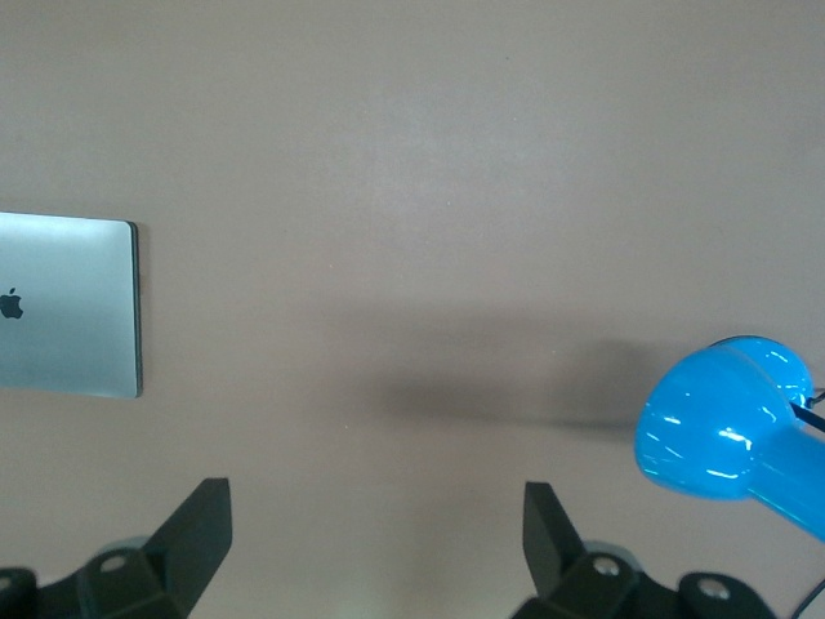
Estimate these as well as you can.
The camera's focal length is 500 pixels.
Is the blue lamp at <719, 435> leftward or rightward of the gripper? right
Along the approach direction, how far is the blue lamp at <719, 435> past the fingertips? 152 mm
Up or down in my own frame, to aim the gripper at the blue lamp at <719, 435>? down
